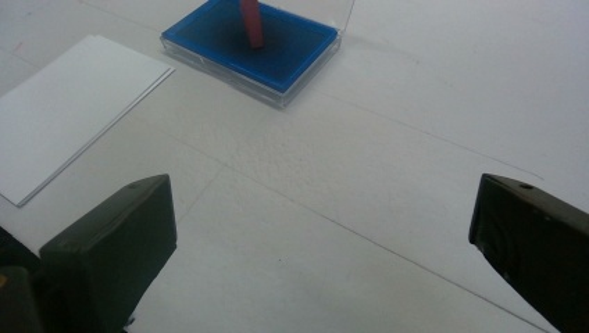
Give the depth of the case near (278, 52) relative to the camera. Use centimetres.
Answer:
about 24.6cm
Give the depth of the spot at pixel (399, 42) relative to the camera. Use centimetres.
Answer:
about 26.9cm
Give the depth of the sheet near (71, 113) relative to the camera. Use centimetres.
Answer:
about 24.1cm
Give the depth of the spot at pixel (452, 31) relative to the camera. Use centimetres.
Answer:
about 27.5cm
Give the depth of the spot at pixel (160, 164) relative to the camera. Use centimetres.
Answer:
about 21.2cm
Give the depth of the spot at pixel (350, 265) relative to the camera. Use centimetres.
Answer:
about 17.0cm
